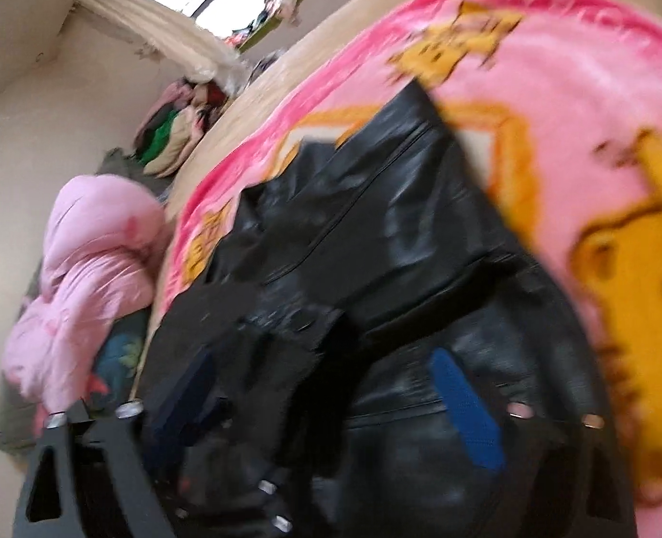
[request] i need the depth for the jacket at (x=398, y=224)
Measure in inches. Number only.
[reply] 7.5
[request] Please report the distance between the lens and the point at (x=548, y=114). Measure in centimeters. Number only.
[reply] 15.3
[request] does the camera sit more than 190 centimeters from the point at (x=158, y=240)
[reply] No.
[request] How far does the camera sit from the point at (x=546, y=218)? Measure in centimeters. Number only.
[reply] 14.0
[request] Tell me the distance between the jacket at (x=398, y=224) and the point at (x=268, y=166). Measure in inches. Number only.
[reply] 14.6
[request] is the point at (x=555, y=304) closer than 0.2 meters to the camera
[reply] Yes.
